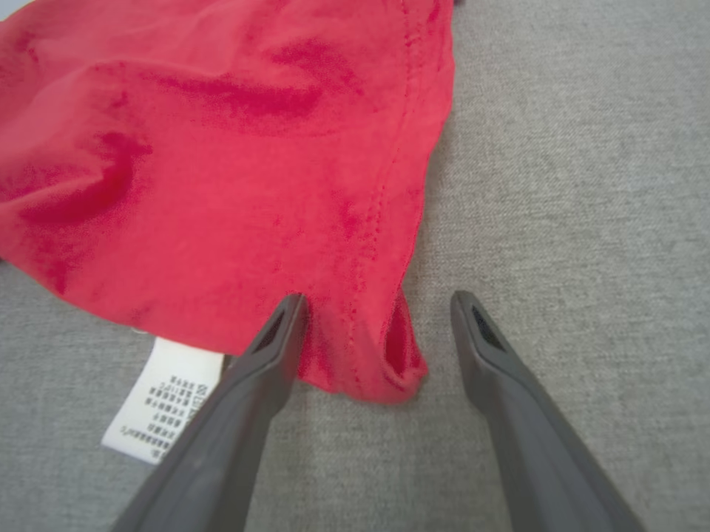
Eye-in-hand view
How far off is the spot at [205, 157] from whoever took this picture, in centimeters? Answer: 13
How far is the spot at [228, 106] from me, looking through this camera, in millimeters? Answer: 136
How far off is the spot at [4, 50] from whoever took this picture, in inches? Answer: 8
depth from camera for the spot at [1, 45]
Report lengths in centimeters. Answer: 20
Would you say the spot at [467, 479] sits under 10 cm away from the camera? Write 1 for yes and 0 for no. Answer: 1
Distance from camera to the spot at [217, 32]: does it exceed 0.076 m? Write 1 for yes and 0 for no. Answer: 1
